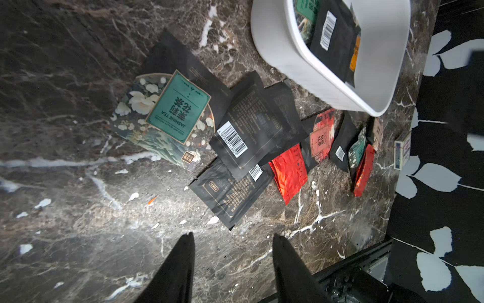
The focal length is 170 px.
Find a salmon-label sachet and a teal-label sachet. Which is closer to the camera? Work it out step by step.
Salmon-label sachet: pixel (320, 139), depth ≈ 27.2 cm
Teal-label sachet: pixel (178, 105), depth ≈ 14.9 cm
Depths: 14.9 < 27.2
Closer to the camera: teal-label sachet
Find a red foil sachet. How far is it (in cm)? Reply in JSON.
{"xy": [289, 172], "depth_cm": 23.0}
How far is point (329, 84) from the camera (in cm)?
18.7
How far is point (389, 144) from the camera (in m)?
0.450
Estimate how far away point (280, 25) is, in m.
0.139
